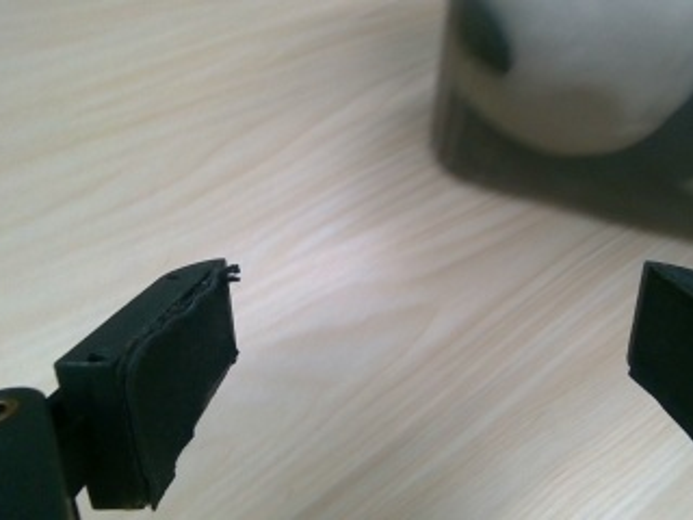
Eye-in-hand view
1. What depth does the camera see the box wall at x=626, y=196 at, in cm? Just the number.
20.7
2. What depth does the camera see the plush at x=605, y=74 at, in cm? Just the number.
16.0
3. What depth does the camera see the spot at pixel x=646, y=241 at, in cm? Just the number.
21.9
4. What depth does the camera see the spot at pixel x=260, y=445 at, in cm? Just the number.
17.3
